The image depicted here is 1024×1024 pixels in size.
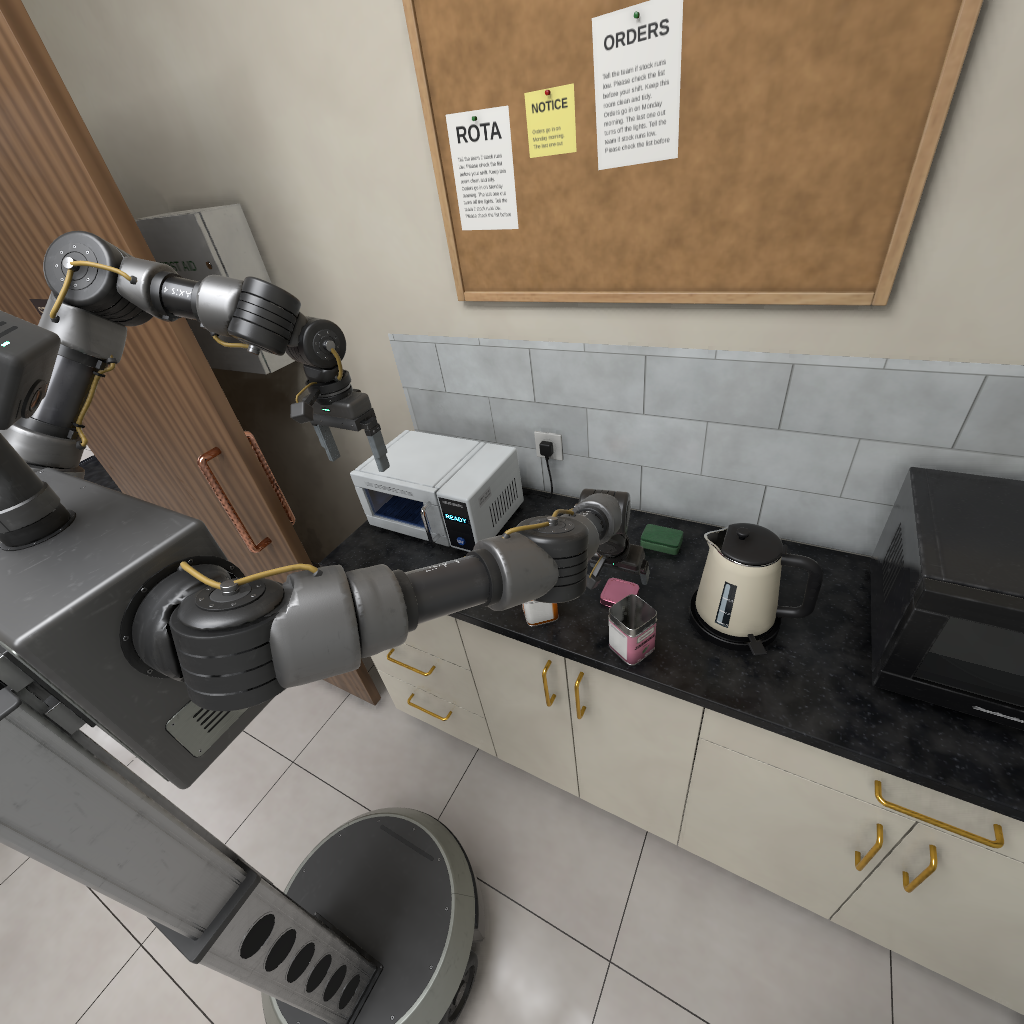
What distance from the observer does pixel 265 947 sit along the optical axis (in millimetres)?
822

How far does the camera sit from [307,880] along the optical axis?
1330mm

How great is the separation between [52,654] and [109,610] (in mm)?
50

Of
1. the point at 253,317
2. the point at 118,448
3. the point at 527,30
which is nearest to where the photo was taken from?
the point at 253,317

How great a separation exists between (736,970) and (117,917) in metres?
1.83

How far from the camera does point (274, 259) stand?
1500 millimetres

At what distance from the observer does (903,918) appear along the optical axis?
3.549 ft

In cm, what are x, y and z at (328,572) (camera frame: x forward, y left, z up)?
(50.3, 18.7, -6.2)

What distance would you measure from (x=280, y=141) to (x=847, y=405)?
58.25 inches

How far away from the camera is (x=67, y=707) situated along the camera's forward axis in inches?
21.33

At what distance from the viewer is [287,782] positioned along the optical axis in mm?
1810

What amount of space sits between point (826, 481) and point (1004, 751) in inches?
21.89

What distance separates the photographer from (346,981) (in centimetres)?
105.7

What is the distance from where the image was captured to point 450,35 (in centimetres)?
92.9

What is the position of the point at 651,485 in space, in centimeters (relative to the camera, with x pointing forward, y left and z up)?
(133.2, -37.7, 7.2)

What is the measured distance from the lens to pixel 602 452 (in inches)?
52.91

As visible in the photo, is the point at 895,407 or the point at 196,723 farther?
the point at 895,407

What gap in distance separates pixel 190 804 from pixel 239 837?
0.27m

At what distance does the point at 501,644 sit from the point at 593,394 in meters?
0.67

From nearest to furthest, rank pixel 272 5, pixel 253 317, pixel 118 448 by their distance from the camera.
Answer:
1. pixel 253 317
2. pixel 272 5
3. pixel 118 448

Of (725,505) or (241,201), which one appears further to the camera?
(241,201)

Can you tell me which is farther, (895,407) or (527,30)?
(895,407)

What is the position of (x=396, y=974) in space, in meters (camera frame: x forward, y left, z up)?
(1.154, 0.270, -1.083)
